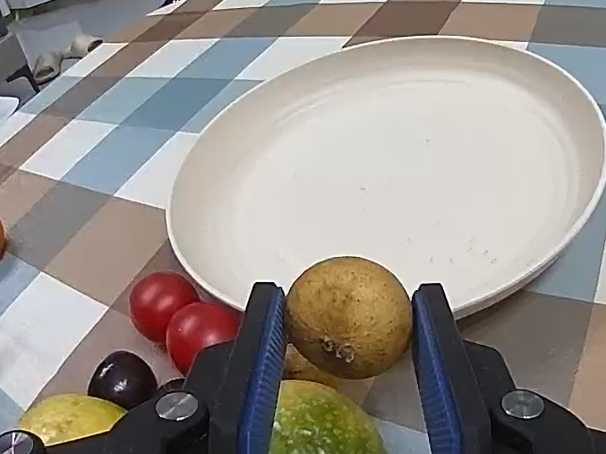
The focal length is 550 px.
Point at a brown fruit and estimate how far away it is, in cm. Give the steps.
Location: (350, 315)
Opposite edges: (349, 256), (349, 380)
Size in the image = 380 − 256 = 124 px
Actual size ≈ 2.6 cm
Distance from the camera = focal length × actual size ÷ size in the image = 550 × 2.6 ÷ 124 = 11.5 cm
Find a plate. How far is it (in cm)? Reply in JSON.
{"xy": [580, 122], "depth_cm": 23.1}
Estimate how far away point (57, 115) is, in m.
0.43
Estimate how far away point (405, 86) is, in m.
0.31
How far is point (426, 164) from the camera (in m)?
0.26
